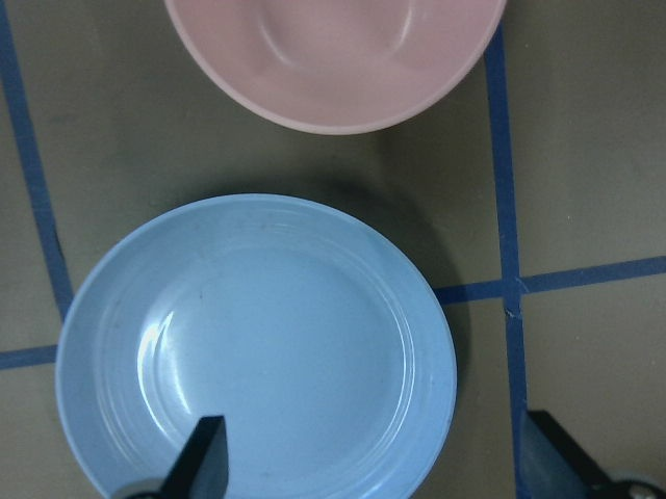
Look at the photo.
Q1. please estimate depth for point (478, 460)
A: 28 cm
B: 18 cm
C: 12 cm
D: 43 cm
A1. A

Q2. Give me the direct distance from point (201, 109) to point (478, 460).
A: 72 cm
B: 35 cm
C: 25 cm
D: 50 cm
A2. C

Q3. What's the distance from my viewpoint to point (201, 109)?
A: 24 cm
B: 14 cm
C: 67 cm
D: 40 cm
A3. A

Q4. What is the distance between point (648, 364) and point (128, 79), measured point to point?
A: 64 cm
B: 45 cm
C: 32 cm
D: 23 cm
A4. C

